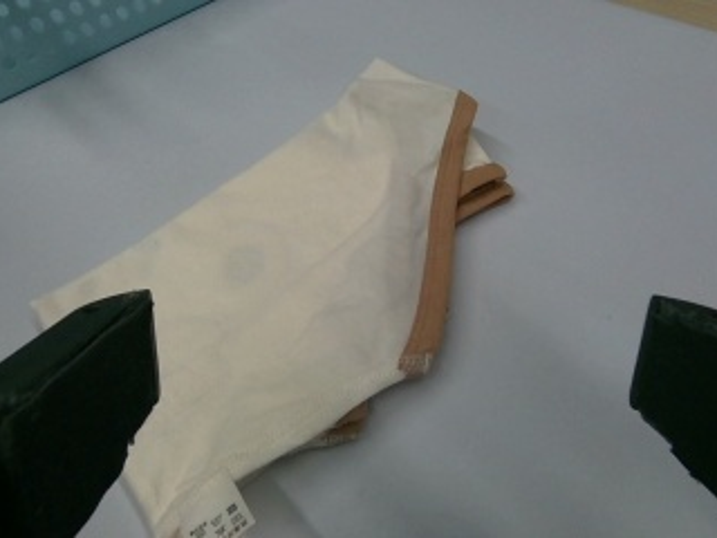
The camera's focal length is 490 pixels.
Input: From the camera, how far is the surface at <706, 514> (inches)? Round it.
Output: 6 in
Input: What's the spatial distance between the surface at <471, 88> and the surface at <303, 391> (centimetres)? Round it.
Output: 23 cm
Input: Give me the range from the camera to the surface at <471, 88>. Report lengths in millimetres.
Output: 309 mm
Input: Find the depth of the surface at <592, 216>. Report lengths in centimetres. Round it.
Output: 24 cm
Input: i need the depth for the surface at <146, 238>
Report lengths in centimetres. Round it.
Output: 24 cm
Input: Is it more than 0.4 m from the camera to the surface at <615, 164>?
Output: No
